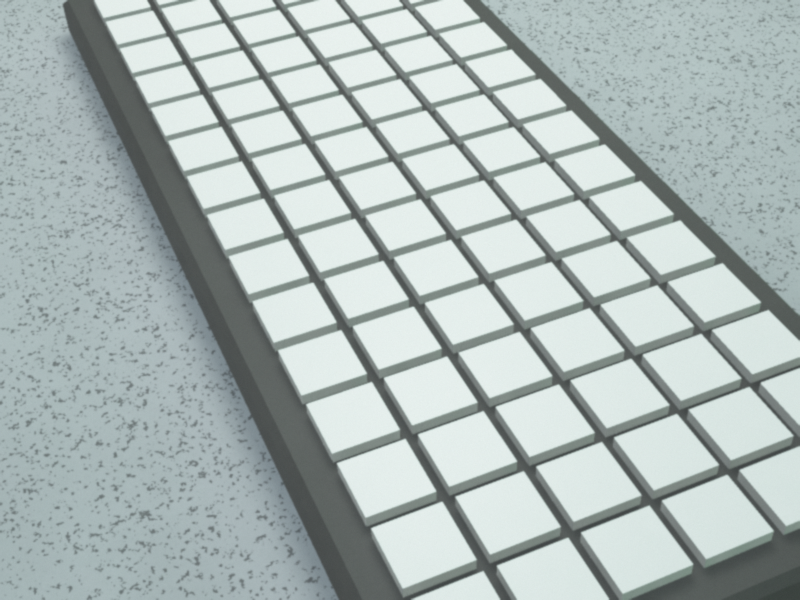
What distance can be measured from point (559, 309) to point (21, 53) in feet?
0.758

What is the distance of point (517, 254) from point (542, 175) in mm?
34

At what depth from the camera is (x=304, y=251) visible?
1.051 feet

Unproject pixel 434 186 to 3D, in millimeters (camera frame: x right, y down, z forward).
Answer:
(9, -31, 335)

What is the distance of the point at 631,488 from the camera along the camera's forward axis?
0.257 metres

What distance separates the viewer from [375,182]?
0.338m

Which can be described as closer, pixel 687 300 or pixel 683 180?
pixel 687 300

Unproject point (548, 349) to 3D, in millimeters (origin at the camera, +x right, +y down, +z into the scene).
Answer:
(35, 12, 288)

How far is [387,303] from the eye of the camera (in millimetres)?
301

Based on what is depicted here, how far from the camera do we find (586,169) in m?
0.339

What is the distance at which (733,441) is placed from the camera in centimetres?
26.5

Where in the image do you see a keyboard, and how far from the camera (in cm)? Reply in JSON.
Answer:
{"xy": [460, 304], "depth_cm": 30.0}

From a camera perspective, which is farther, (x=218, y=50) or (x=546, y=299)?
(x=218, y=50)

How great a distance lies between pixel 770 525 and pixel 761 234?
0.113m

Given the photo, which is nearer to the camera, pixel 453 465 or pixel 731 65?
pixel 453 465

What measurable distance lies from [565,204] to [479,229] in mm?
26

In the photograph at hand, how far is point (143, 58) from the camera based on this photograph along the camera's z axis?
0.390 metres

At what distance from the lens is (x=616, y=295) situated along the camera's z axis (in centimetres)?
30.3
